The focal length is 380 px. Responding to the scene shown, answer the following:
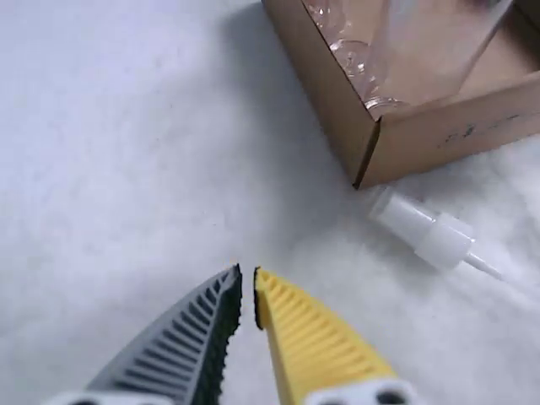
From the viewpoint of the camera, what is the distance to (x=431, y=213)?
166 millimetres

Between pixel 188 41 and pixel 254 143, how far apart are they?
0.279 feet

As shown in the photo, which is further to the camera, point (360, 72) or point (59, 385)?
point (360, 72)

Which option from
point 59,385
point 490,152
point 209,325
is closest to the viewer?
point 209,325

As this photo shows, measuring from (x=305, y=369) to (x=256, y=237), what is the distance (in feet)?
0.308

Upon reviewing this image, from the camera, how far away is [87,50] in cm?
22.8

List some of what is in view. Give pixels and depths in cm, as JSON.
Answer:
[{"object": "cardboard box", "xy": [331, 102], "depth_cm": 18.0}]

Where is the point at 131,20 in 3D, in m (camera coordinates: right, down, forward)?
(-0.088, -0.115, 0.239)

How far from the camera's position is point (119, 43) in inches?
9.08

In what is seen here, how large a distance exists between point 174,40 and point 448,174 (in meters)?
0.174

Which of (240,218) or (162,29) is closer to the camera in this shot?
(240,218)

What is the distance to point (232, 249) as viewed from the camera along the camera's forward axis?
17.3cm

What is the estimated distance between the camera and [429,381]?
0.150 metres

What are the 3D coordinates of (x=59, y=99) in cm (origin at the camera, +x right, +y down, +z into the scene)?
(-11.7, -5.7, 21.1)

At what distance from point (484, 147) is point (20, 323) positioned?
0.228 m

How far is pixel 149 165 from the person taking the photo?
193 millimetres

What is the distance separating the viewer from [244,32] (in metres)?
0.234

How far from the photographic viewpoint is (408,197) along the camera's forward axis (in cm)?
18.0
